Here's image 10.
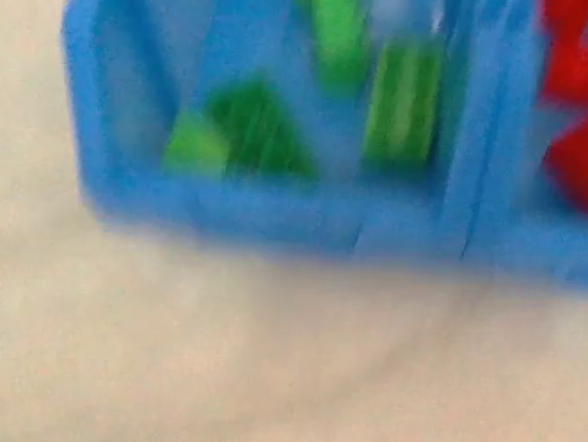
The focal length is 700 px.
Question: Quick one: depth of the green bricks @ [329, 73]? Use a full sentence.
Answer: Looking through the camera, the green bricks @ [329, 73] are about 13.8 in away.

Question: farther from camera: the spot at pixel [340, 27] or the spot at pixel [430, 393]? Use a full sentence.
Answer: Of the spot at pixel [340, 27] and the spot at pixel [430, 393], the camera is farther from the spot at pixel [340, 27].

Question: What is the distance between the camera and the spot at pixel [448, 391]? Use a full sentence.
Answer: The distance from the camera to the spot at pixel [448, 391] is 11.6 in.

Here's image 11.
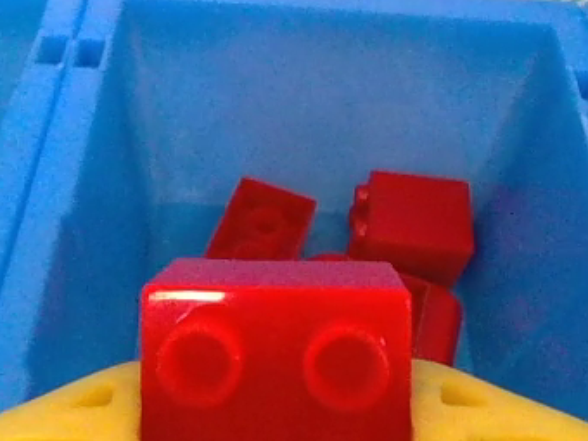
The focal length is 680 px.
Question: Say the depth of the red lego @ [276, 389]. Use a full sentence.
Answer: In camera coordinates, the red lego @ [276, 389] has a depth of 3.1 in.

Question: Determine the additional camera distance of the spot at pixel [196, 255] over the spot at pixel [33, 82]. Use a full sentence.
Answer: The depth of the spot at pixel [196, 255] exceeds that of the spot at pixel [33, 82] by 3.8 in.

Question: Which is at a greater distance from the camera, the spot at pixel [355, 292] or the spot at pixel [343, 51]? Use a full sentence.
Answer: Of the pair the spot at pixel [355, 292] and the spot at pixel [343, 51], the one farther out is the spot at pixel [343, 51].

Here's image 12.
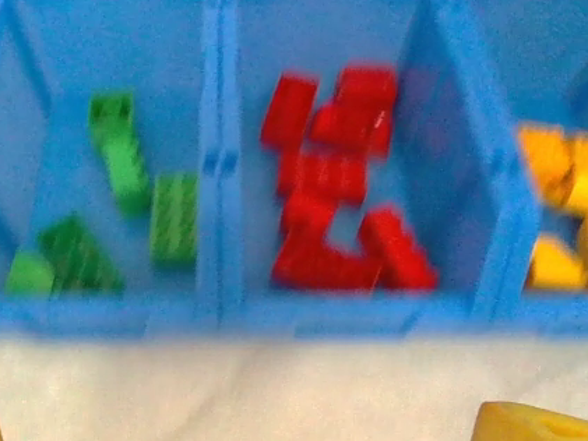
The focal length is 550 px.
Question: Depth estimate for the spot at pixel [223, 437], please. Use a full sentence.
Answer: From the lens, the spot at pixel [223, 437] is about 12.7 in away.

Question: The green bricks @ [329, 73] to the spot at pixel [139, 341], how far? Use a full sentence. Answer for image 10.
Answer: Going straight from the green bricks @ [329, 73] to the spot at pixel [139, 341] covers 6.2 in.

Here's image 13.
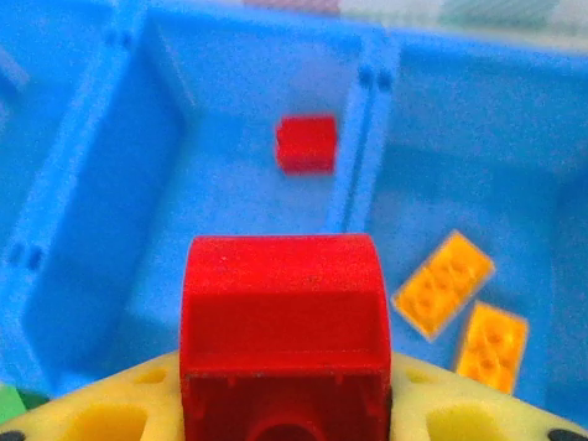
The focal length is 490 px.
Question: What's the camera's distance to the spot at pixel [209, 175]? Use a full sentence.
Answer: Seen from the camera, the spot at pixel [209, 175] lies at a depth of 14.4 in.

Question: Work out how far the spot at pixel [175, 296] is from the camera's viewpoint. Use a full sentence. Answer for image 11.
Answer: The camera is separated from the spot at pixel [175, 296] by 3.1 in.

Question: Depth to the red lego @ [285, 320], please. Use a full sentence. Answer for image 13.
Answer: The red lego @ [285, 320] appears at a camera distance of 2.9 in.

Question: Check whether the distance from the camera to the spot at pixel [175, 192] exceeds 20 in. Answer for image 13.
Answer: No

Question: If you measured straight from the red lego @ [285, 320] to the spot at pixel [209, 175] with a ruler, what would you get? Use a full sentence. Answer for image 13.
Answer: The actual distance between the red lego @ [285, 320] and the spot at pixel [209, 175] is close to 11.9 in.

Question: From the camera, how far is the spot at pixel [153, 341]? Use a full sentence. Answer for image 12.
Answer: The spot at pixel [153, 341] sits 13.6 in from the camera.

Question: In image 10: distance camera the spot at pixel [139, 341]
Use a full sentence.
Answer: Measured from the camera, the spot at pixel [139, 341] is 12.3 in away.

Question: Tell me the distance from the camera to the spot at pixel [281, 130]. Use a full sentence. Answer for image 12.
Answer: The spot at pixel [281, 130] lies at roughly 16.5 in from the camera.

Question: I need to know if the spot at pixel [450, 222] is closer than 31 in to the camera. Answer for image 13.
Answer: Yes

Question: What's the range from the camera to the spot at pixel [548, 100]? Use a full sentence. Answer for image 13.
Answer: Looking through the camera, the spot at pixel [548, 100] is about 11.0 in away.

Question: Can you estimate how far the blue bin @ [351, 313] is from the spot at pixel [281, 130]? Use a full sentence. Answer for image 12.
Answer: Taking depth into account, the spot at pixel [281, 130] and the blue bin @ [351, 313] are 6.6 in apart.

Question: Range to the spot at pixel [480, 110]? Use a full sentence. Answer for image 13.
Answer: From the lens, the spot at pixel [480, 110] is about 11.9 in away.

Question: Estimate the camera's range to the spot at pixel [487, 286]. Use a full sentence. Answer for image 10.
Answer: In camera coordinates, the spot at pixel [487, 286] has a depth of 12.4 in.

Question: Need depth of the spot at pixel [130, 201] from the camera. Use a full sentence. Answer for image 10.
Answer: Looking through the camera, the spot at pixel [130, 201] is about 11.2 in away.

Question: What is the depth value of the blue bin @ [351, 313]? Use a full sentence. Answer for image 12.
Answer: The z-distance from the camera to the blue bin @ [351, 313] is 12.3 in.

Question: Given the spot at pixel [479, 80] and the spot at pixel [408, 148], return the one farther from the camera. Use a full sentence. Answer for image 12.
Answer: Comparing the spot at pixel [408, 148] and the spot at pixel [479, 80], the more distant object is the spot at pixel [408, 148].

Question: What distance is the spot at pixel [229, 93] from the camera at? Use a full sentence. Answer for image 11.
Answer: The estimated depth of the spot at pixel [229, 93] from the camera is 8.8 in.

